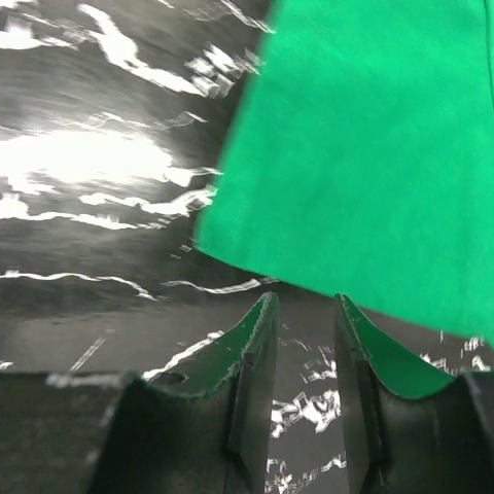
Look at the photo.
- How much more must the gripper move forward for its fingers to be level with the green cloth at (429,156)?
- 0.091 metres
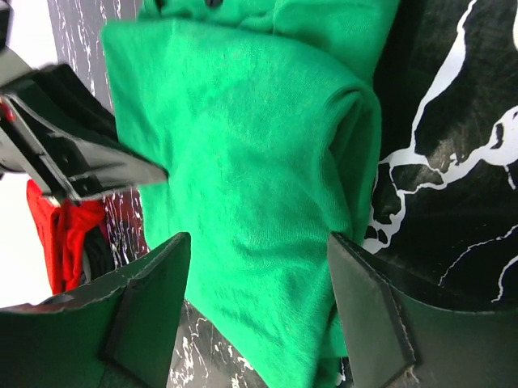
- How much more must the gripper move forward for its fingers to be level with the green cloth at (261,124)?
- 0.037 metres
